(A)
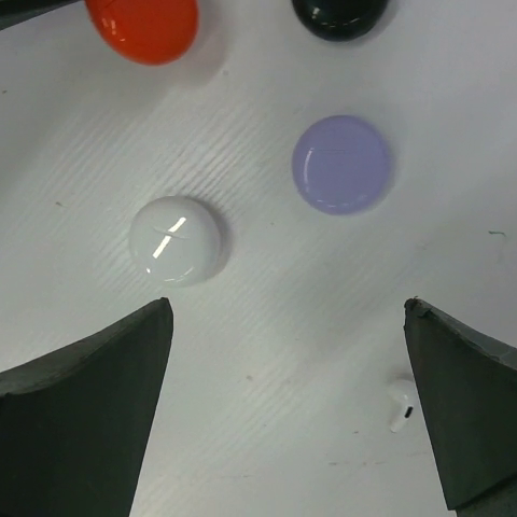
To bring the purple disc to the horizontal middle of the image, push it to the left.
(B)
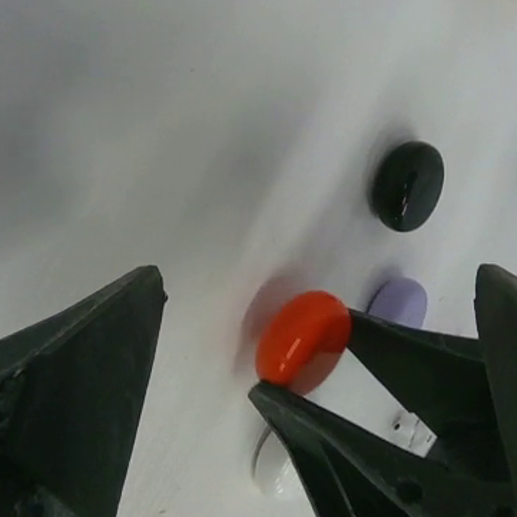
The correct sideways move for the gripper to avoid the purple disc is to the left.
